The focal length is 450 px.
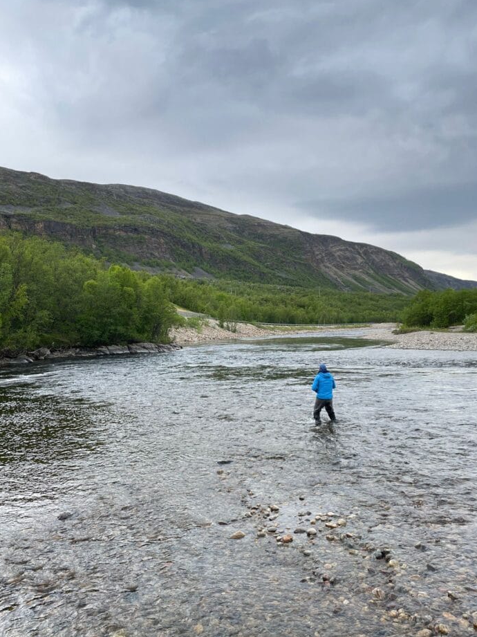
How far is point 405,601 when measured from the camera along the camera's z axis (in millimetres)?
7342

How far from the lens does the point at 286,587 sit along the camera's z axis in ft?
26.0

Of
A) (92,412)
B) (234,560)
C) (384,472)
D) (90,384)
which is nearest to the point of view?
(234,560)

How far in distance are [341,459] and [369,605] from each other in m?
7.94

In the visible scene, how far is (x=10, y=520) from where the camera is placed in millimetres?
10825

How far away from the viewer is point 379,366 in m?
45.5

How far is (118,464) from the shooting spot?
49.3ft

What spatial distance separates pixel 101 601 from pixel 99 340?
210 ft

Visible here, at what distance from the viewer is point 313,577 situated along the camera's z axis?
819cm

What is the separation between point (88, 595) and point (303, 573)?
392 cm

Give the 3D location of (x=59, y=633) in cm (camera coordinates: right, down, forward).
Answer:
(-278, 488, 673)

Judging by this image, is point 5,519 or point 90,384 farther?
point 90,384

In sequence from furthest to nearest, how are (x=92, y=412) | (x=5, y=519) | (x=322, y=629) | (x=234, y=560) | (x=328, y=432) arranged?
(x=92, y=412)
(x=328, y=432)
(x=5, y=519)
(x=234, y=560)
(x=322, y=629)

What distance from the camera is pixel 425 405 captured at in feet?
80.0

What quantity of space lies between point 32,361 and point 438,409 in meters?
46.4

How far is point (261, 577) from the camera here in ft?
27.0

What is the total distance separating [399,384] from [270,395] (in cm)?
1027

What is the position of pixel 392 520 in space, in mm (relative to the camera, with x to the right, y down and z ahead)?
(3575, 4709, 10319)

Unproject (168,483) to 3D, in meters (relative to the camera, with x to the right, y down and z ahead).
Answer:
(-2.09, 4.94, 13.12)

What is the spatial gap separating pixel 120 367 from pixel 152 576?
40844mm

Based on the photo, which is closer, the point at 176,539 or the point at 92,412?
the point at 176,539

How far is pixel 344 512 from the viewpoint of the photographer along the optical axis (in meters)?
10.9

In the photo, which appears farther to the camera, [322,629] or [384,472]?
[384,472]
